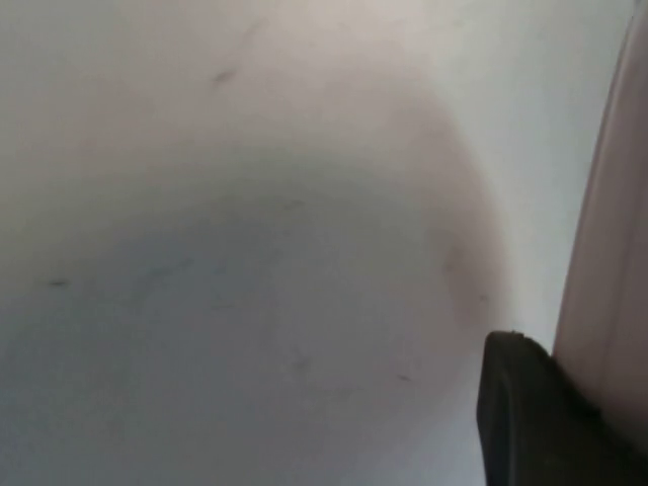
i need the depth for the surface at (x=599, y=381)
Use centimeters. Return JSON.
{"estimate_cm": 9.8}
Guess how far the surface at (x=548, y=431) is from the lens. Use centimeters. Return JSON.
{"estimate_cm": 7.9}
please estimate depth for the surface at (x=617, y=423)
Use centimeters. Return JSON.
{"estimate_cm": 9.3}
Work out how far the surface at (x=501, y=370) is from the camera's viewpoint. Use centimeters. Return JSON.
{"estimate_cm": 10.2}
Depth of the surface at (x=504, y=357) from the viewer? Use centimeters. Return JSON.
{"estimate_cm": 10.3}
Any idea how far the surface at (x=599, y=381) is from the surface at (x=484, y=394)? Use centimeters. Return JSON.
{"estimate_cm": 2.3}
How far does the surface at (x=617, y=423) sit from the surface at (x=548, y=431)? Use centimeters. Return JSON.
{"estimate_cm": 2.1}
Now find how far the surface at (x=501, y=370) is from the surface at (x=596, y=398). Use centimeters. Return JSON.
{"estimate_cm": 1.5}
